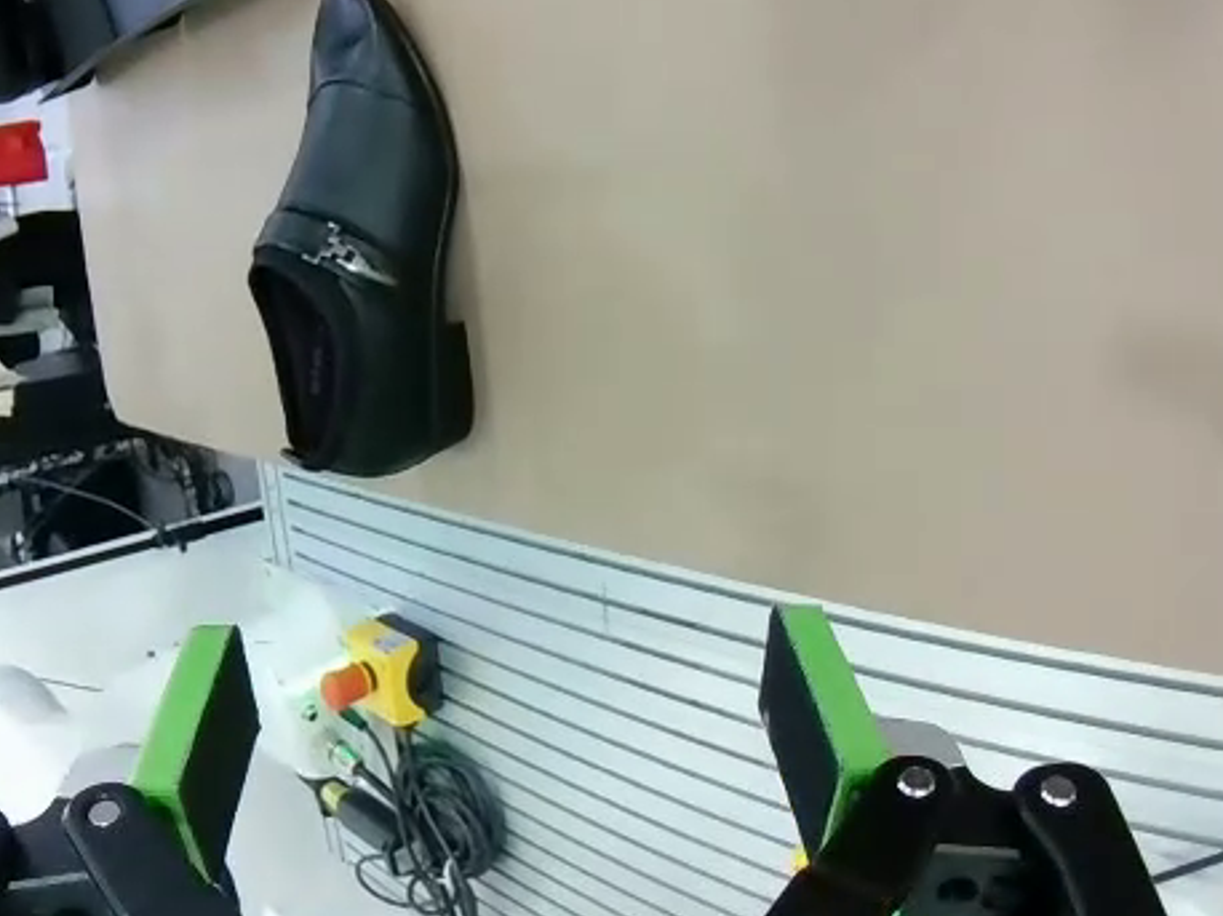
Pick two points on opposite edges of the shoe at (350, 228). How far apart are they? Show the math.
Real span ~ 9.9 cm
Edges: (262, 234), (449, 222)
Span in the image = sqrt((449 - 262)**2 + (234 - 222)**2) = 187 px
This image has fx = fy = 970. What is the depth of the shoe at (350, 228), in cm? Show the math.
Depth = focal length * real span / span in the image = 970 * 9.9 / 187 = 51.4 cm
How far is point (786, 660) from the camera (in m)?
0.128
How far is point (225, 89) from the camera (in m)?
0.691
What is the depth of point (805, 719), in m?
0.119
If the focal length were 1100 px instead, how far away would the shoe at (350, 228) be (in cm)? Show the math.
Depth = focal length * real span / span in the image = 1100 * 9.9 / 187 = 58.2 cm
